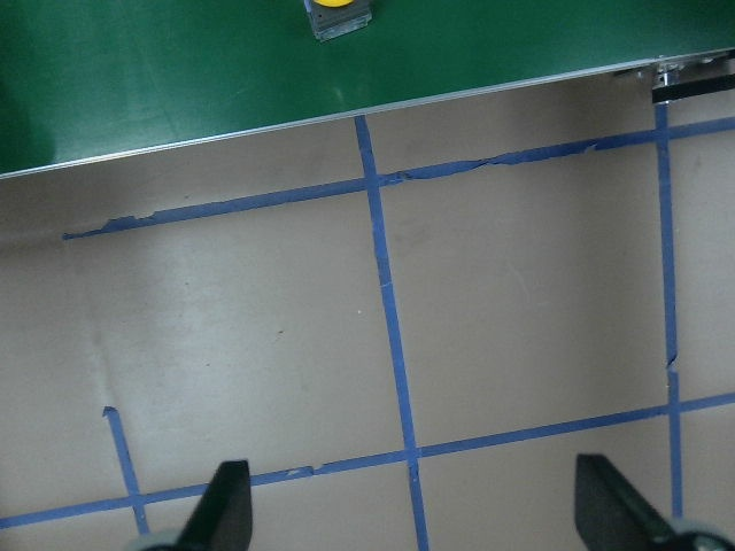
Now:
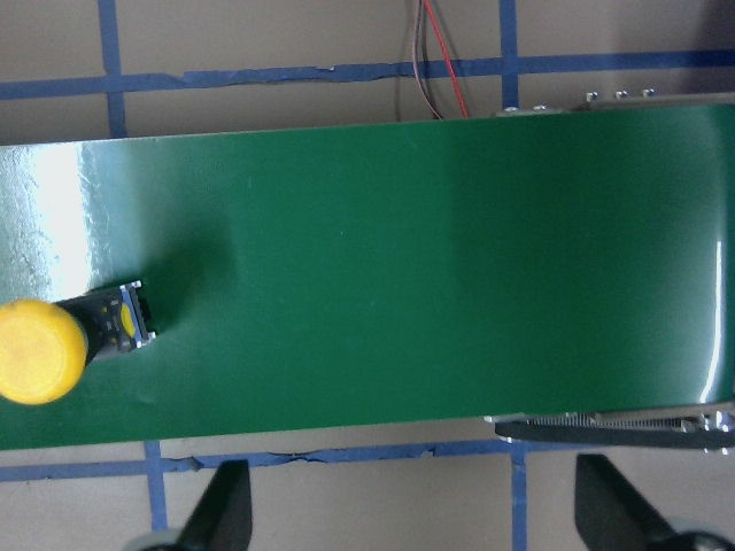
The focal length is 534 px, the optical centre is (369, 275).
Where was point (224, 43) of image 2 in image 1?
out of view
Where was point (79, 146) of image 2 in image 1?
out of view
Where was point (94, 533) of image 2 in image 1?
[327, 245]
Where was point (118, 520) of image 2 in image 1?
[346, 232]
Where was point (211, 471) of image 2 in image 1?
[418, 180]
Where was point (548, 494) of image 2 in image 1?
[688, 174]
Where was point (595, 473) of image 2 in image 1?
on the gripper
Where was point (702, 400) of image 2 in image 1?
out of view
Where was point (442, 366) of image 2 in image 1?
[630, 17]
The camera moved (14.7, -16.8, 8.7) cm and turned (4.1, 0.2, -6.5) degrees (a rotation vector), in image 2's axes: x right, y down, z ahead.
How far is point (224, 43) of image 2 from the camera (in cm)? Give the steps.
In image 1: out of view, so can't triangulate
Depth by eye ≈ 31.4 cm
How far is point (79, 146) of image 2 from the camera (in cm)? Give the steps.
In image 1: out of view, so can't triangulate
Depth by eye ≈ 25.2 cm
